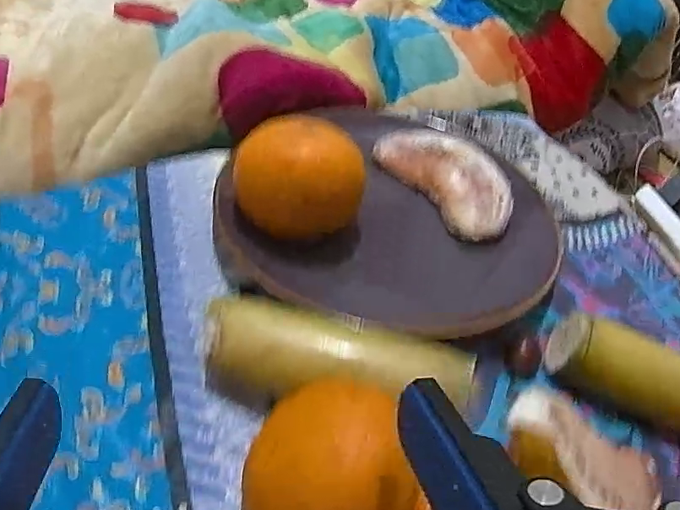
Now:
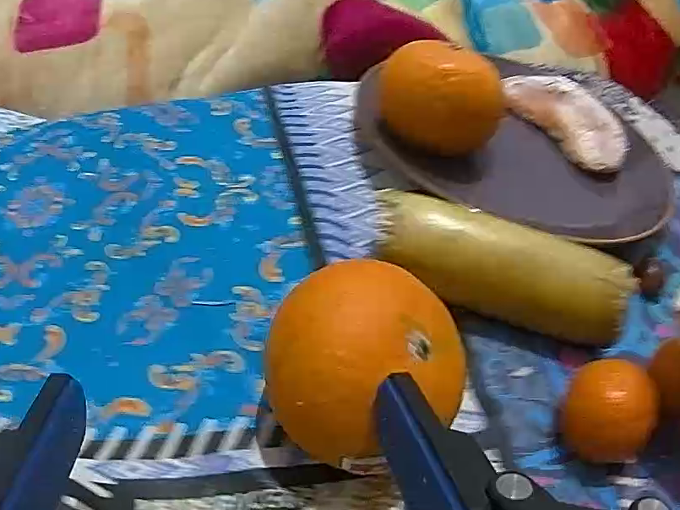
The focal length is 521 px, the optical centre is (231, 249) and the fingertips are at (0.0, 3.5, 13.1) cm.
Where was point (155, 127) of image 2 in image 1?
[30, 225]
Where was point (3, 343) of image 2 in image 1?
out of view
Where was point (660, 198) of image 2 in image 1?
[547, 261]
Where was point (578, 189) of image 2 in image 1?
[451, 262]
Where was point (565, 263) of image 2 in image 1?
[390, 371]
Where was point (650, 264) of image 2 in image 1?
[524, 340]
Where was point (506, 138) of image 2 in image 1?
[377, 210]
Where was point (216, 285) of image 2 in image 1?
[65, 393]
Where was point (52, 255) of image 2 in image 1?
out of view
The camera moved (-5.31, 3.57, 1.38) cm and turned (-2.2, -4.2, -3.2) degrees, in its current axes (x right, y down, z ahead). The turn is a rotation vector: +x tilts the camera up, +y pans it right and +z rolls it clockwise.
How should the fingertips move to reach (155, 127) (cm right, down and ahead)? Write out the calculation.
Same point in image 1: (30, 225)
Lens distortion: too large to triangulate
Depth by eye ≈ 27.8 cm
Right of the camera = (x − centre x) × depth ÷ focal length = (155 − 231) × 27.8 ÷ 521 = -4.1 cm
Down from the camera = (y − centre y) × depth ÷ focal length = (127 − 249) × 27.8 ÷ 521 = -6.5 cm
From the fingertips = (right, down, depth) − fingertips = (-4.1, -6.5, 27.8) − (0.0, 3.5, 13.1) = (-4.1, -10.0, 14.7) cm
Between the fingers? no
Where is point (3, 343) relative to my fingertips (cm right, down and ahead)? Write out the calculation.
Same point in image 1: out of view, so can't triangulate
Depth by eye ≈ 18.5 cm
Right of the camera ≈ -8.8 cm
Down from the camera ≈ 3.6 cm
From the fingertips = (right, down, depth) − fingertips = (-8.8, 3.6, 18.5) − (0.0, 3.5, 13.1) = (-8.8, 0.1, 5.4) cm
Between the fingers? no
